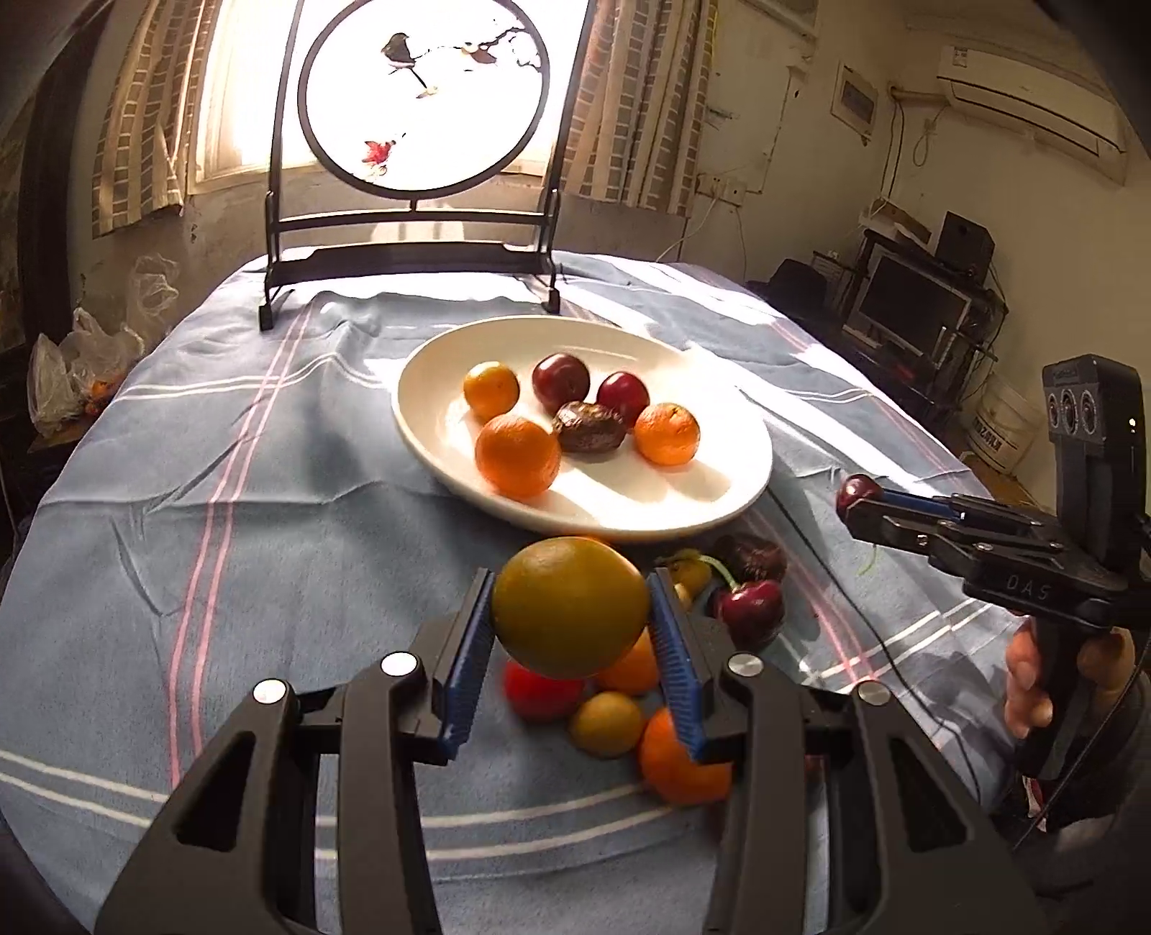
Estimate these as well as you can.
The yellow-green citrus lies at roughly 4 in from the camera.
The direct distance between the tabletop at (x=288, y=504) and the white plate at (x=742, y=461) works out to 11 in.
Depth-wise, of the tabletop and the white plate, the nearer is the tabletop.
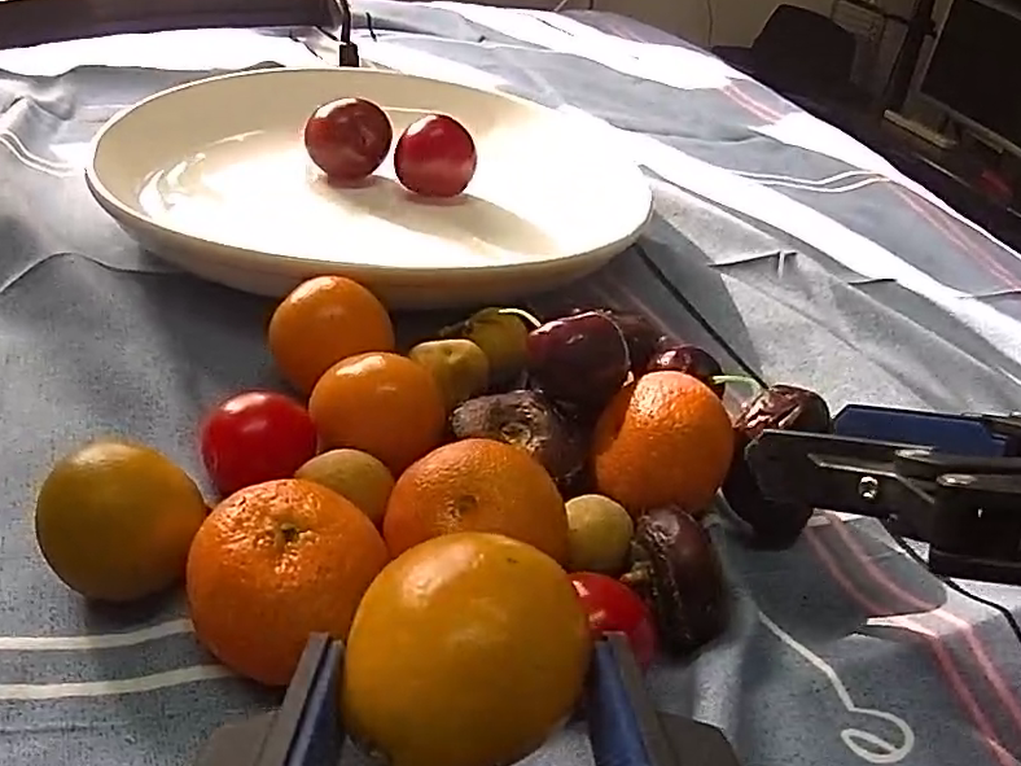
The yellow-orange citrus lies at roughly 4 in from the camera.
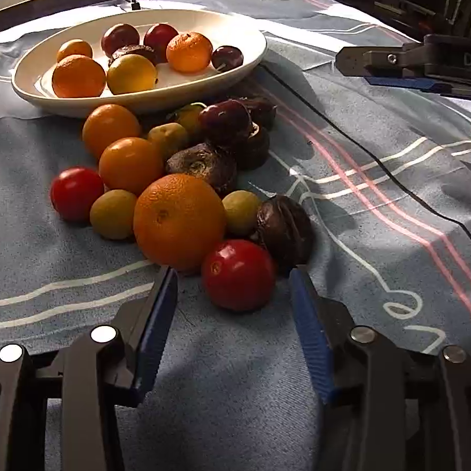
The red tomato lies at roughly 5 in from the camera.
